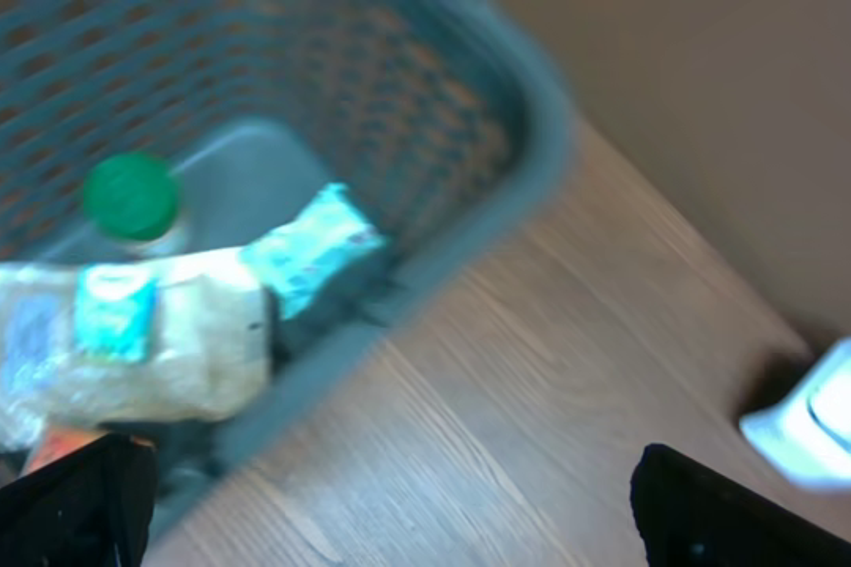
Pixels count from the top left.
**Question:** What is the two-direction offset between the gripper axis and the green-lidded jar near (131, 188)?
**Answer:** Left: 194 millimetres, down: 32 millimetres.

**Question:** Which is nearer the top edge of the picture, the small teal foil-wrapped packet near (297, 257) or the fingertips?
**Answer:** The small teal foil-wrapped packet near (297, 257).

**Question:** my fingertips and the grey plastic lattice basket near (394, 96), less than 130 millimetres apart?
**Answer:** No.

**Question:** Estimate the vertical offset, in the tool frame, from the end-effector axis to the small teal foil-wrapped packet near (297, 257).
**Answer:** Down: 105 millimetres.

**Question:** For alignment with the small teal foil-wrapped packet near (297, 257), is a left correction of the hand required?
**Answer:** Yes.

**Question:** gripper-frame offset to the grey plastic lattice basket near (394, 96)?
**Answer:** Right: 5 millimetres, up: 32 millimetres, forward: 313 millimetres.

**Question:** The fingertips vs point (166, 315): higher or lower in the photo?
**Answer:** Lower.

